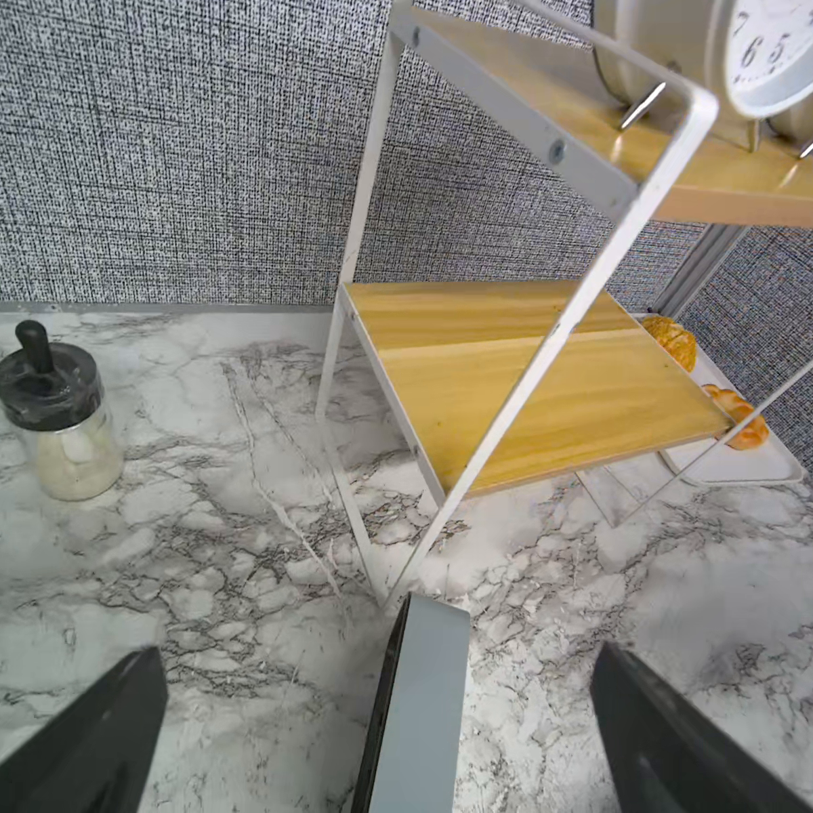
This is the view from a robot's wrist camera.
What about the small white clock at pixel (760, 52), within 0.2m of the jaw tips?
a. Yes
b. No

b. No

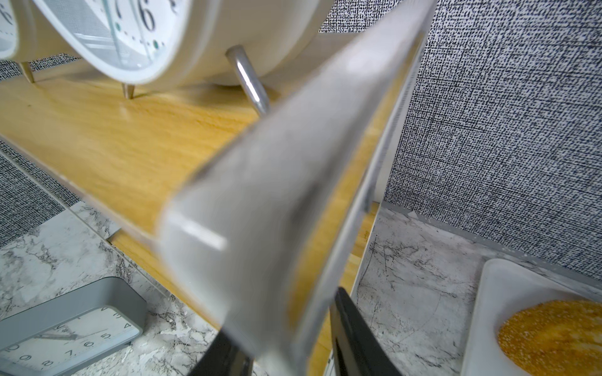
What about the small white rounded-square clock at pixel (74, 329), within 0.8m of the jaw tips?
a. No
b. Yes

b. Yes

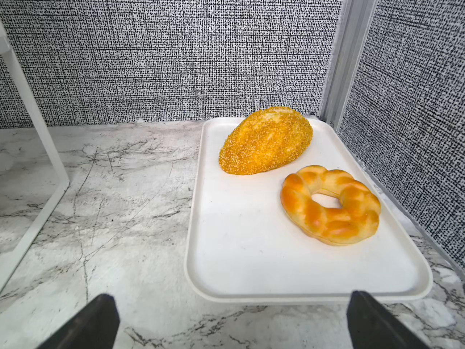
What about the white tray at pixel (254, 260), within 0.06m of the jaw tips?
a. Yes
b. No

b. No

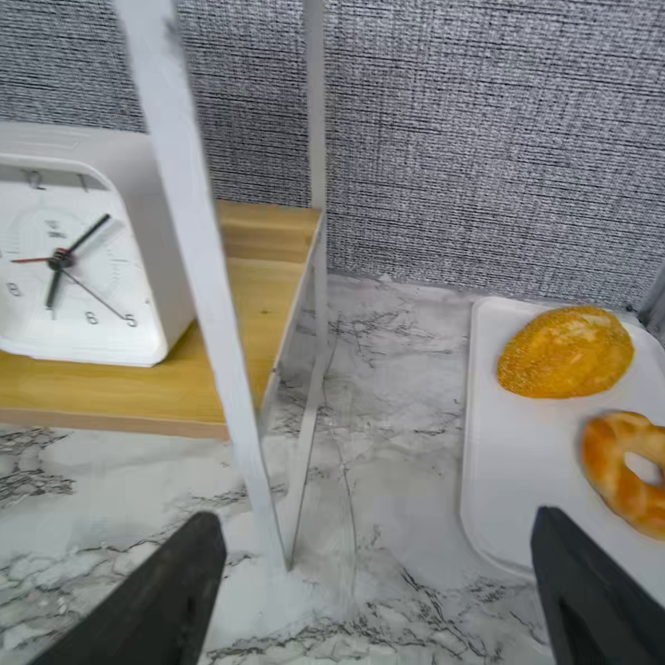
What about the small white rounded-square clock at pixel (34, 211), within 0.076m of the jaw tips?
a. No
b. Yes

a. No

